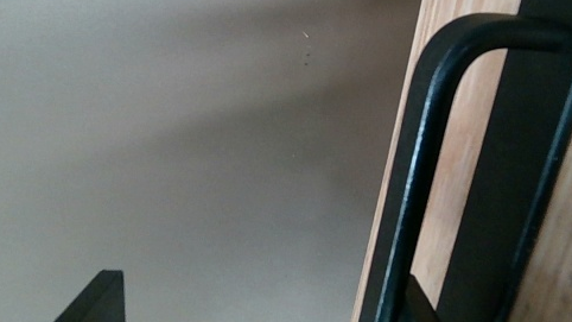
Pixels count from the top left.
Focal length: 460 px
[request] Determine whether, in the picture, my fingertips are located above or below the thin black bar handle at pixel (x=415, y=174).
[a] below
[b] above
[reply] [a]
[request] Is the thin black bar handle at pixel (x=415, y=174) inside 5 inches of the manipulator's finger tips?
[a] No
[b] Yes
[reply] [b]
